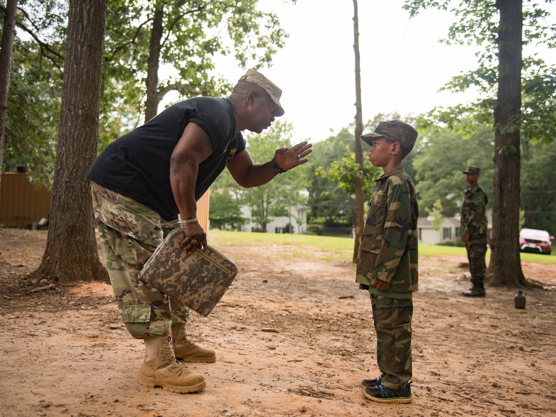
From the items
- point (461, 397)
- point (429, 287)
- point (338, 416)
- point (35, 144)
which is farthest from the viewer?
point (35, 144)

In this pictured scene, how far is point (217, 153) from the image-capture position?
2.77 meters

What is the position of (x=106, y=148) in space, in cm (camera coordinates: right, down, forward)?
(-113, -40, 282)

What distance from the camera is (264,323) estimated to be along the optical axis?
5066mm

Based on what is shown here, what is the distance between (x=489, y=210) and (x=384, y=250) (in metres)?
60.2

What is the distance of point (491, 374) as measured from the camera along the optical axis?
370cm

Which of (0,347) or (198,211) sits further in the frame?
(198,211)

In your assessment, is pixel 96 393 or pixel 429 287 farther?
pixel 429 287

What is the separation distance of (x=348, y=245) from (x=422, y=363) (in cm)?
1636

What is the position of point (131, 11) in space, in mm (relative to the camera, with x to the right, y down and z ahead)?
(-4155, -5577, 12083)

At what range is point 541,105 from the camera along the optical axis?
883cm

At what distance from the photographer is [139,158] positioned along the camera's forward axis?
2644 mm

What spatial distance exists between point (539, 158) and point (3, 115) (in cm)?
4940

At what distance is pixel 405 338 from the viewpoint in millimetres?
2806

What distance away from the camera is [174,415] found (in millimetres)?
2225

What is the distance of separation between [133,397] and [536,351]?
431 centimetres

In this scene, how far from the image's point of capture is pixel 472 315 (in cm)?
632

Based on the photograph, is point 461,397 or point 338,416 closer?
point 338,416

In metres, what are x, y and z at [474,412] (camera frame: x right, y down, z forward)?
(1.27, 1.32, 2.72)

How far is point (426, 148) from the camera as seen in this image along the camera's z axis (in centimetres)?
5697

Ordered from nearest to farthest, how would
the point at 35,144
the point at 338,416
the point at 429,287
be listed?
the point at 338,416
the point at 429,287
the point at 35,144

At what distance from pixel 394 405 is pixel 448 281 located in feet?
26.0

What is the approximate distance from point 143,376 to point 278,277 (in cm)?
661
